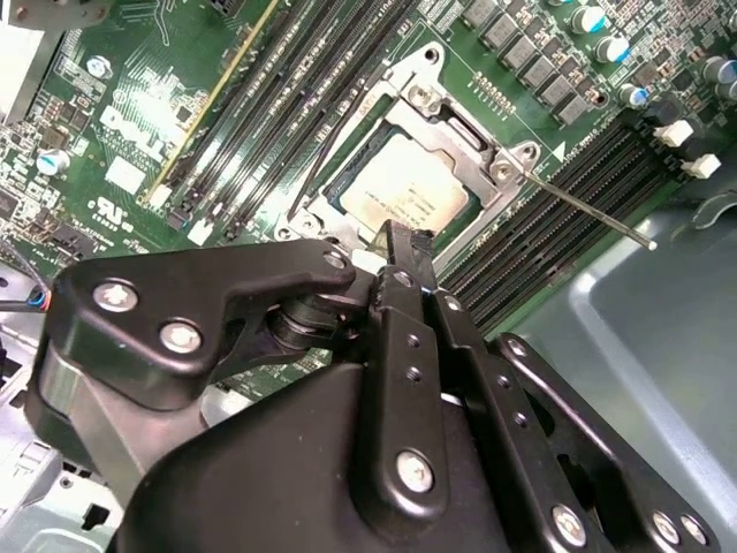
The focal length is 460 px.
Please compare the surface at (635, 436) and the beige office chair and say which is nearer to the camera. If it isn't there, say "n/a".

n/a

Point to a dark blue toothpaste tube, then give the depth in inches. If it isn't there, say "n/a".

n/a

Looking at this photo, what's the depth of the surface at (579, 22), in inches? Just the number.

6.2

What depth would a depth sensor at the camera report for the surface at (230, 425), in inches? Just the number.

2.6

